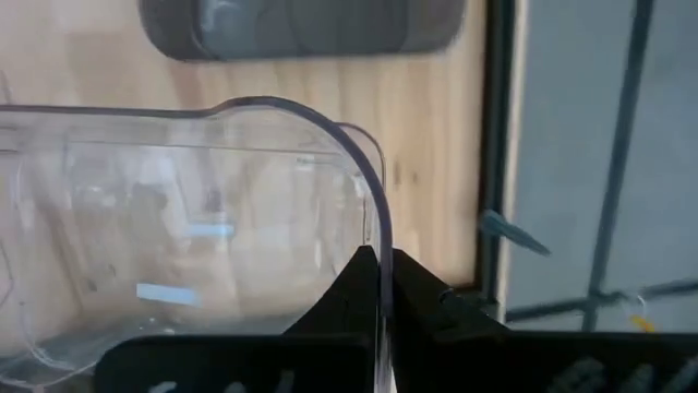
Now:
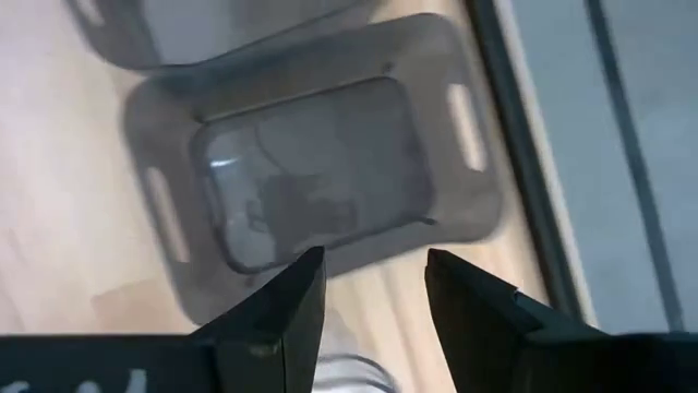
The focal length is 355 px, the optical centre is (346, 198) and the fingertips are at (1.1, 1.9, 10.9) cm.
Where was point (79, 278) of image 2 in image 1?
[53, 13]
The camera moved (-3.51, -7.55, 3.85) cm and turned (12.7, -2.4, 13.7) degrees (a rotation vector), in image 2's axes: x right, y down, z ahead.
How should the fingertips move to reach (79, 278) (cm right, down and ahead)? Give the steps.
Match in image 1: (53, 13)
Lens distortion: small
Without the rotation = (53, 13) rotated by (-12.7, 2.4, -13.7) degrees = (71, 171)
Shift in y = 171 - 278 = -107 px
Pixels from centre = 171 - 198 = -27 px
Depth = (focal length * move down - pixels from centre * move ahead) / shift = (355 * (-7.55) - (-27) * 3.85) / (-107) = (-2680.25 - (-103.95)) / (-107) = -2576.3 / (-107) = 24.1 cm
Right of the camera ≈ -18.4 cm
Down from the camera ≈ 5.5 cm
From the fingertips = (right, down, depth) - fingertips = (-18.4, 5.5, 24.1) - (1.1, 1.9, 10.9) = (-19.5, 3.6, 13.2) cm
Between the fingers? no
